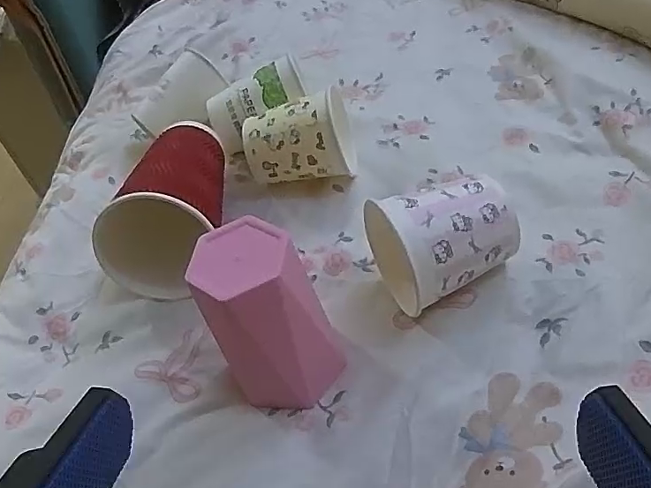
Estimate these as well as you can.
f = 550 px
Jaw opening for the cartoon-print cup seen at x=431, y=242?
5.6cm
